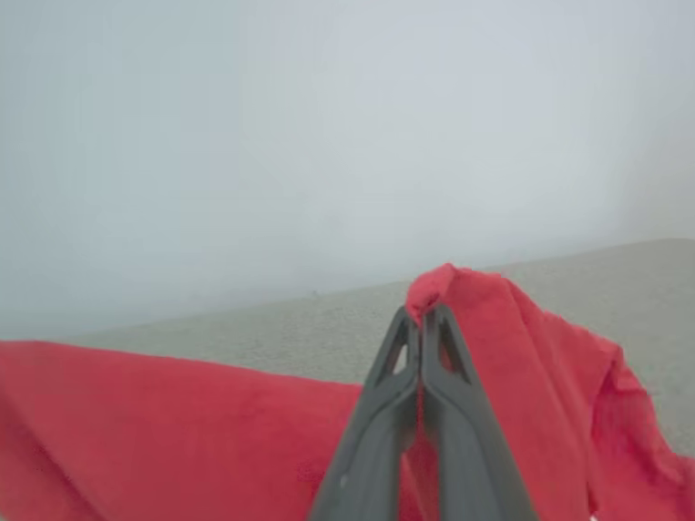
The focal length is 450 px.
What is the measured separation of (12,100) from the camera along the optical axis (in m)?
0.421

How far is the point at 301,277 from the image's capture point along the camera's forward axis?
0.576m

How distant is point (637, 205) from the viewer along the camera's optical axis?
25.90 inches

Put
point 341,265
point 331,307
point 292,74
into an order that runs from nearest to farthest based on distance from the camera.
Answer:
point 331,307
point 292,74
point 341,265

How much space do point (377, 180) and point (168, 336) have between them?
11.94 inches

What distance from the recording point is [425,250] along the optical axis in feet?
1.975

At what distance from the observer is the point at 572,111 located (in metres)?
0.553

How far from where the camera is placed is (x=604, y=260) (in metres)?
0.438

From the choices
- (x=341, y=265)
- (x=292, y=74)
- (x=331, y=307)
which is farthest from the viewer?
(x=341, y=265)

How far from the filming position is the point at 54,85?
0.424 m

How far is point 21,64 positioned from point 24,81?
0.045 feet

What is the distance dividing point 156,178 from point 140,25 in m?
0.135

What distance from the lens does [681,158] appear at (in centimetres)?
63.4

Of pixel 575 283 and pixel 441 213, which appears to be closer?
pixel 575 283

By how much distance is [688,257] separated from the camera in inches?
17.92

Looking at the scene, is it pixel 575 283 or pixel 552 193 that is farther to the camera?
pixel 552 193

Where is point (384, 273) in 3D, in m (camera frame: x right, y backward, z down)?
(0.052, -0.603, 0.018)

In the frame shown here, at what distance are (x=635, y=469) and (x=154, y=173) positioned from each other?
48.0 centimetres

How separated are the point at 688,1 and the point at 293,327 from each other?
621mm

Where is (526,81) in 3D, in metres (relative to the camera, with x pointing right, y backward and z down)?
(0.212, -0.521, -0.213)

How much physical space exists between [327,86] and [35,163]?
0.280m

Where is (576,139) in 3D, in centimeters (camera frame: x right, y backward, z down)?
(30.7, -57.4, -16.4)

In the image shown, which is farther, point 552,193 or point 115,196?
point 552,193
